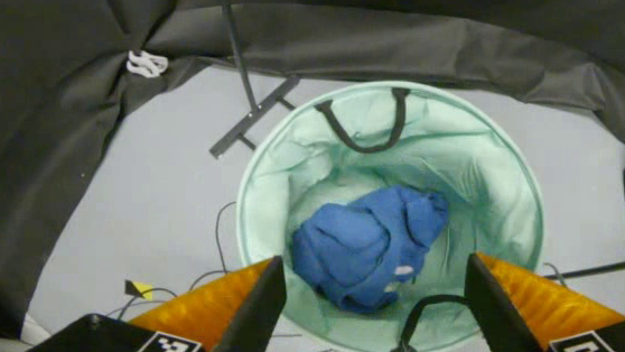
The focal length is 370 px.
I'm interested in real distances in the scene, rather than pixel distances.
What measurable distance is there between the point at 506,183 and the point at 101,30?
921 mm

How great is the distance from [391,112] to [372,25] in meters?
0.418

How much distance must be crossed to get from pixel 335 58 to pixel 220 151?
382mm

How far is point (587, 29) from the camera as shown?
586mm

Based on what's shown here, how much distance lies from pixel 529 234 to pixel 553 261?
0.544 metres

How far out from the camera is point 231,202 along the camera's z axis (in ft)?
2.646

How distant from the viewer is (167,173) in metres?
0.838

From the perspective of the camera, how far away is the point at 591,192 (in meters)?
0.794

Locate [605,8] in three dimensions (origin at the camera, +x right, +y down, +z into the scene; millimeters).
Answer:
(643, -398, 509)

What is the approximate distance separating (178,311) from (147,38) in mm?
894

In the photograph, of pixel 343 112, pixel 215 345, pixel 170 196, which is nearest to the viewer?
pixel 215 345

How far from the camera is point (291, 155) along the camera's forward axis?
0.449 m

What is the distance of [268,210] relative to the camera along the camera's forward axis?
16.30 inches

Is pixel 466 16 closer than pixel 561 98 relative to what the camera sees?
Yes

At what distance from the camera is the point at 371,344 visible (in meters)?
0.316

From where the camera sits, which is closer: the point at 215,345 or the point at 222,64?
the point at 215,345

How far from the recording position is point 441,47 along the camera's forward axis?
77.3 cm

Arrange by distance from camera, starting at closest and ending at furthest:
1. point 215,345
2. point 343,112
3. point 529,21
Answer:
1. point 215,345
2. point 343,112
3. point 529,21

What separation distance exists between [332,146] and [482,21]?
0.506 m

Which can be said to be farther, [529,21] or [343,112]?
[529,21]

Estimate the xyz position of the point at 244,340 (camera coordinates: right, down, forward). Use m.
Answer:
(-0.027, 0.068, 0.116)

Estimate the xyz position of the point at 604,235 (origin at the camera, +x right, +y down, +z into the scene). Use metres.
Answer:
(0.787, 0.242, 0.750)

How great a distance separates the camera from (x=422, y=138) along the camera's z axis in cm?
46.5
